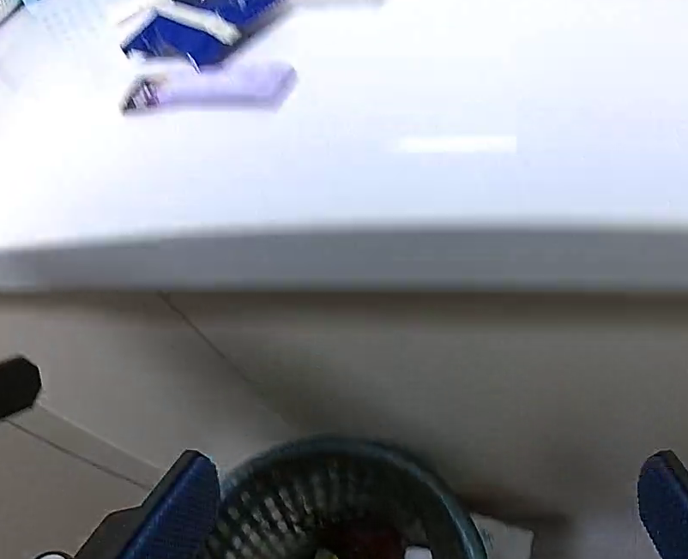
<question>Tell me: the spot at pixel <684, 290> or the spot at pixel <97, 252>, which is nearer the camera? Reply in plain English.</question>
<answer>Of the two, the spot at pixel <684, 290> and the spot at pixel <97, 252>, the one nearest the camera is the spot at pixel <684, 290>.</answer>
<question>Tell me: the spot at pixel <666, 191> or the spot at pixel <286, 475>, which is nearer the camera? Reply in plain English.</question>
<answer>Of the two, the spot at pixel <666, 191> and the spot at pixel <286, 475>, the one nearest the camera is the spot at pixel <666, 191>.</answer>
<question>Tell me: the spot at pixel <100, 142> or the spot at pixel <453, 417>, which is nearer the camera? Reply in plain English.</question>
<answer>Of the two, the spot at pixel <100, 142> and the spot at pixel <453, 417>, the one nearest the camera is the spot at pixel <100, 142>.</answer>
